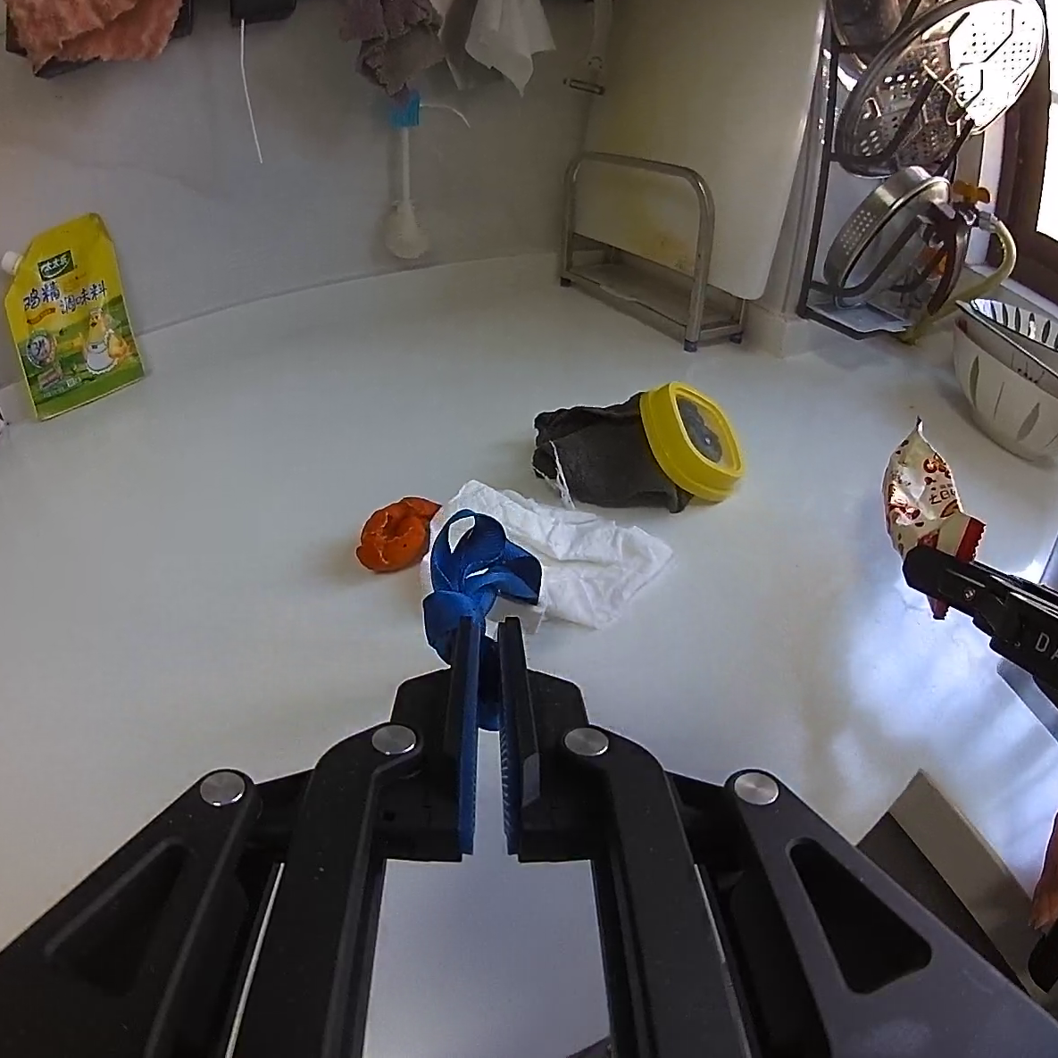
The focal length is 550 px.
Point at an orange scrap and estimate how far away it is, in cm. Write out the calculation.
Position in the image: (395, 531)
Endpoints: (385, 572), (407, 497)
Span in the image = √((407 - 385)² + (572 - 497)²) = 78 px
True span ≈ 3.9 cm
Depth = focal length · true span / span in the image = 550 · 3.9 / 78 = 27.5 cm
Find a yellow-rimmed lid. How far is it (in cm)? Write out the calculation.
Position in the image: (688, 431)
Endpoints: (670, 383), (715, 500)
Span in the image = √((715 - 670)² + (500 - 383)²) = 125 px
True span ≈ 7.1 cm
Depth = focal length · true span / span in the image = 550 · 7.1 / 125 = 31.2 cm
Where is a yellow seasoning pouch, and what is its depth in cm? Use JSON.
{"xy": [78, 354], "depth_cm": 40.0}
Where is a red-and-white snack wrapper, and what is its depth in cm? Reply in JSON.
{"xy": [921, 499], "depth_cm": 20.5}
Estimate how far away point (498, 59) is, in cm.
38.2
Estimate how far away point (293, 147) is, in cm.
41.9
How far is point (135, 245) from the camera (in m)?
0.400
